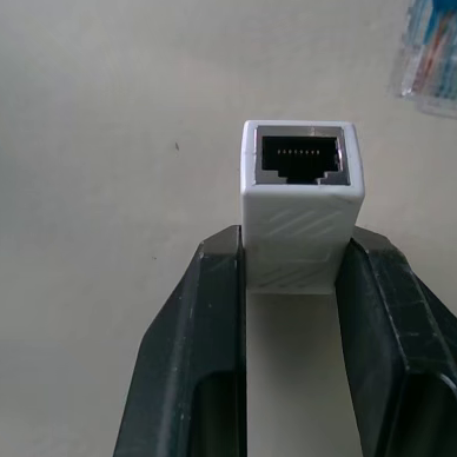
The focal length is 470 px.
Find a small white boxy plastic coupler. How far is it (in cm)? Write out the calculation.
Location: (298, 201)
Edges: (243, 207), (359, 207)
Span in the image = 359 - 243 = 116 px
Actual span ≈ 2.0 cm
Distance = focal length × actual span / span in the image = 470 × 2.0 / 116 = 8.1 cm
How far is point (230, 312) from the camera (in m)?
0.069
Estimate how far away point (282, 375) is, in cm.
9.2
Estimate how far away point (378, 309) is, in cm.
7.1
